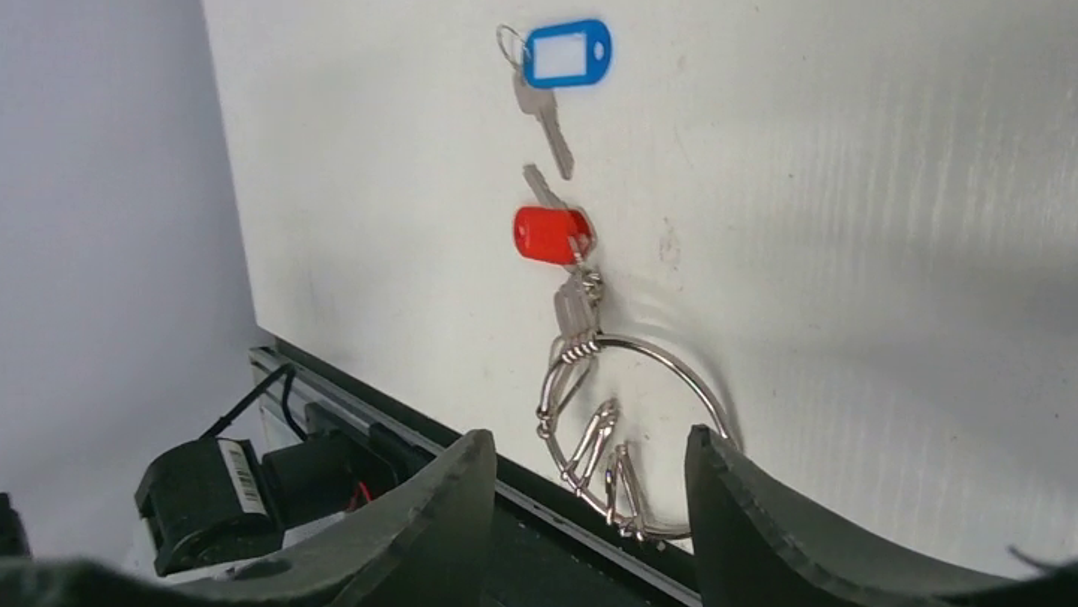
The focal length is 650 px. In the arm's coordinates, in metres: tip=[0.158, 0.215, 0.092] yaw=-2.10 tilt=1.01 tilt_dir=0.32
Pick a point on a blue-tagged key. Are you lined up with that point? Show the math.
Blue-tagged key: pixel (568, 47)
Where the gripper would land if lowered vertically: (785, 372)
Error right in the picture ≈ -0.102 m
Error up in the picture ≈ 0.104 m
Picture right, in the arm's axes = (cos(yaw), sin(yaw)) = (cos(-2.10), sin(-2.10)) = (-0.505, -0.863)
Picture up, in the arm's axes = (-sin(yaw), cos(yaw)) = (0.863, -0.505)
Move = error right × picture right + error up × picture up = -0.102 × (-0.505, -0.863) + 0.104 × (0.863, -0.505) = (0.141, 0.036) m
Target = tip + move = (0.158, 0.215) + (0.141, 0.036) = (0.299, 0.251) m
Length of the move = √(0.141² + 0.036²) = 0.146 m
Lined up (within 0.02 m)? 0.146 ≥ 0.02, so no
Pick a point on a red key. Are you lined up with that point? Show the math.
Red key: pixel (547, 227)
Where the gripper would land if lowered vertically: (785, 372)
Error right in the picture ≈ -0.107 m
Error up in the picture ≈ 0.037 m
Picture right, in the arm's axes = (cos(yaw), sin(yaw)) = (cos(-2.10), sin(-2.10)) = (-0.505, -0.863)
Picture up, in the arm's axes = (-sin(yaw), cos(yaw)) = (0.863, -0.505)
Move = error right × picture right + error up × picture up = -0.107 × (-0.505, -0.863) + 0.037 × (0.863, -0.505) = (0.086, 0.074) m
Target = tip + move = (0.158, 0.215) + (0.086, 0.074) = (0.244, 0.289) m
Length of the move = √(0.086² + 0.074²) = 0.113 m
Lined up (within 0.02 m)? 0.113 ≥ 0.02, so no
